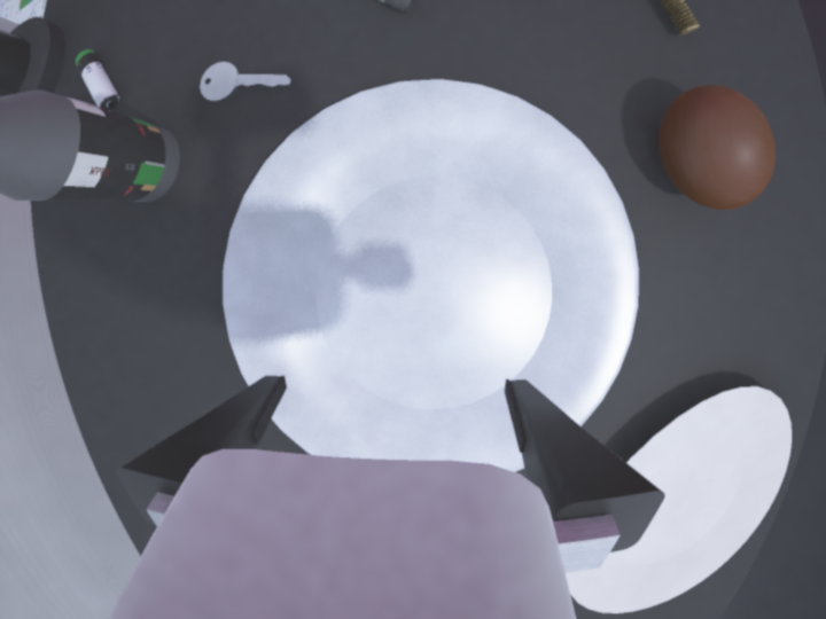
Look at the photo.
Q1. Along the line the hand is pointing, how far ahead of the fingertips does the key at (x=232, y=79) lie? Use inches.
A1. ~4.3 in

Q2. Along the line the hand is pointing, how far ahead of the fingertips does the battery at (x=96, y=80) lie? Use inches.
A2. ~3.8 in

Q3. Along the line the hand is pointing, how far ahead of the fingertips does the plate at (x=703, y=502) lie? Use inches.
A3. ~2.7 in

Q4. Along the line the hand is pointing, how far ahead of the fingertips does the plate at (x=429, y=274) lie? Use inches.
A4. ~3.6 in

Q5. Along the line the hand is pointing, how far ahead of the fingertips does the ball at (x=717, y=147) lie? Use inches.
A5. ~2.4 in

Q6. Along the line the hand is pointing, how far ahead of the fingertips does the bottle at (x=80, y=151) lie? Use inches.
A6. ~0.9 in

